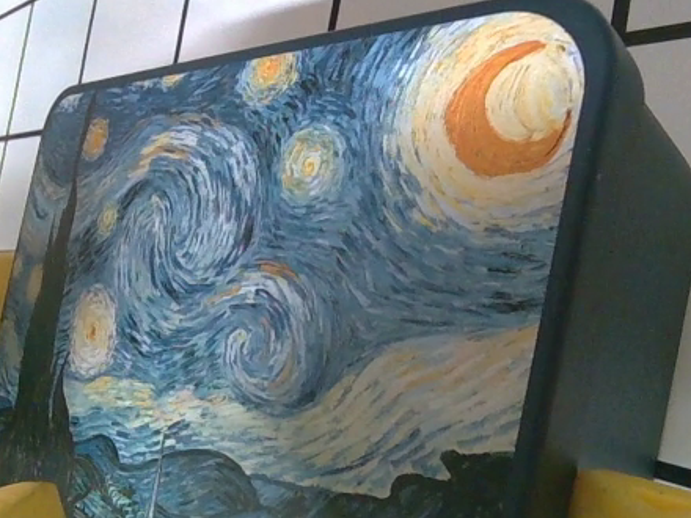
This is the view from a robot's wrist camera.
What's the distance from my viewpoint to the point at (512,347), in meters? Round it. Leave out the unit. 0.08
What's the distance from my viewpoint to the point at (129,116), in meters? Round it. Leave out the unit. 0.16
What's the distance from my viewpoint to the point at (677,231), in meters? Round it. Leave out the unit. 0.12
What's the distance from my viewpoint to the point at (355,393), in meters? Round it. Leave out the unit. 0.10
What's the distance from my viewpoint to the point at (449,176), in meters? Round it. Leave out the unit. 0.09
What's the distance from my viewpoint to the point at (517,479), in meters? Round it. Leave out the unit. 0.08
